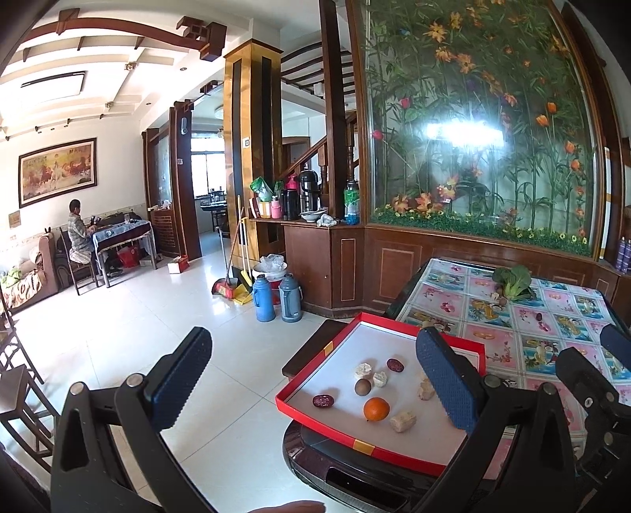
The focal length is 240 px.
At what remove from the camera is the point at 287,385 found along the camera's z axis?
28.8 centimetres

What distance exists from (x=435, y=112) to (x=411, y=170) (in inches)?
16.95

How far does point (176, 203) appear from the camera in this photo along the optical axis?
3006 mm

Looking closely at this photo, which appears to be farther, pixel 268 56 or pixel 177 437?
pixel 268 56

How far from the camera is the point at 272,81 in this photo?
1820 millimetres

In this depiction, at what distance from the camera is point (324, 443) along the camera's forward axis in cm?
22.8

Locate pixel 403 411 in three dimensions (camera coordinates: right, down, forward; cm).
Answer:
(11.7, 19.5, 25.4)

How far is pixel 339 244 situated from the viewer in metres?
1.612

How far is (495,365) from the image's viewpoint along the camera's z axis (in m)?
0.309

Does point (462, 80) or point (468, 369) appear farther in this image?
point (462, 80)

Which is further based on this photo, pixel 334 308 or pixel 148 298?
pixel 148 298

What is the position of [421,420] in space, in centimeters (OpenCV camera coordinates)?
(13.7, 20.1, 23.4)

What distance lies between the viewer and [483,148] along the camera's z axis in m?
1.072

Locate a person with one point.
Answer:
(79, 232)

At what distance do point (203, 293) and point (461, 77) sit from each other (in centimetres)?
280.1

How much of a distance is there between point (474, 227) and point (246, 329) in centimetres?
169.3

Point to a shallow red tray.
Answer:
(378, 443)

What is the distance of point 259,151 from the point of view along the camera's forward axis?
1.911 metres

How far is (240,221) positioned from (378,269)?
1.210 meters
